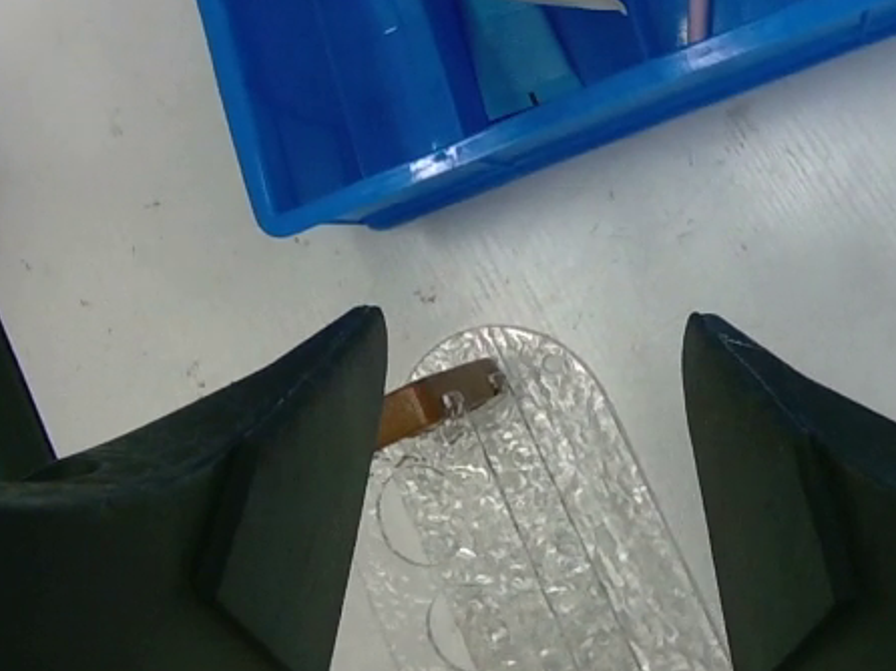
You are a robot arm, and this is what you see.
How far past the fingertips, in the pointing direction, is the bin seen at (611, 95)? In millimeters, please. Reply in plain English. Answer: Along where the gripper points, the separation between its tips and the bin seen at (611, 95) is 138 millimeters.
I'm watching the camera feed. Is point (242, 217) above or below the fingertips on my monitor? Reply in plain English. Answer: In the picture, point (242, 217) is above the fingertips.
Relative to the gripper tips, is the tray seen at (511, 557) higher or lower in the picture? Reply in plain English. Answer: In the picture, the tray seen at (511, 557) appears lower than the gripper tips.
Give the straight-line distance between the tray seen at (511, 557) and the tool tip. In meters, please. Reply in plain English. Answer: Right now, the tray seen at (511, 557) is 0.270 meters from the gripper tips.
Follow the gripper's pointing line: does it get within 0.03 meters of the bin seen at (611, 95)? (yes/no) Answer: no
